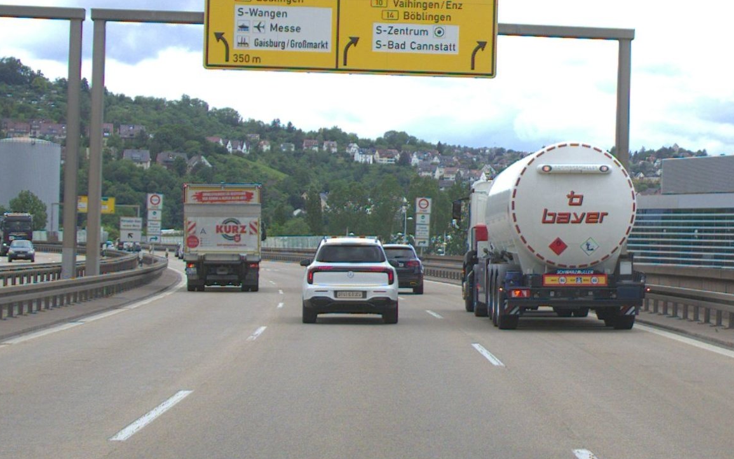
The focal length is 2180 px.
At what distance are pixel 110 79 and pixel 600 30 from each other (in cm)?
1349

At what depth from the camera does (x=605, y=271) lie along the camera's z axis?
1483 inches

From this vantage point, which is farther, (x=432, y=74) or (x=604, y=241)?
(x=432, y=74)

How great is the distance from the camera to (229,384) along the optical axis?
2388 centimetres

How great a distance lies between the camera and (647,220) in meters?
38.0

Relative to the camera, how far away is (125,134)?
2358 inches

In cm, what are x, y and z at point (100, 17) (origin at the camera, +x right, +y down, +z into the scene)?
(-726, -575, 5982)

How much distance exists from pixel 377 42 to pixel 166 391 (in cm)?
3769

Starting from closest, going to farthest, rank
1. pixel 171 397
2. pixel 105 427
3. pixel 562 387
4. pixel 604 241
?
pixel 105 427, pixel 171 397, pixel 562 387, pixel 604 241

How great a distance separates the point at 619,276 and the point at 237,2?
2424 cm

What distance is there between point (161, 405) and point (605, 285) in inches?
702

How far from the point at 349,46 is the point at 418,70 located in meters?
2.02

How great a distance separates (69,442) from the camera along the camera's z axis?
16938 millimetres

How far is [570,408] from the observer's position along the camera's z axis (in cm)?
2079

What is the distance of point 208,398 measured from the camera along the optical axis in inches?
854

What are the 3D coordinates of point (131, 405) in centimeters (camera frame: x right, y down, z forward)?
(-224, 167, 2081)

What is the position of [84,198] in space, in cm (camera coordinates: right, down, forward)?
(-771, -83, 5961)

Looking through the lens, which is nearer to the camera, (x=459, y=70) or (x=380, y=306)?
(x=380, y=306)

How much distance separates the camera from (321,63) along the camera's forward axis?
59.7 metres

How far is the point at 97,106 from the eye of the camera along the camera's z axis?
59798 mm

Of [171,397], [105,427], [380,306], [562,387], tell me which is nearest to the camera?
[105,427]

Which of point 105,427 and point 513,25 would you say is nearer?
point 105,427

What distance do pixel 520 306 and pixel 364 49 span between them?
69.0 ft
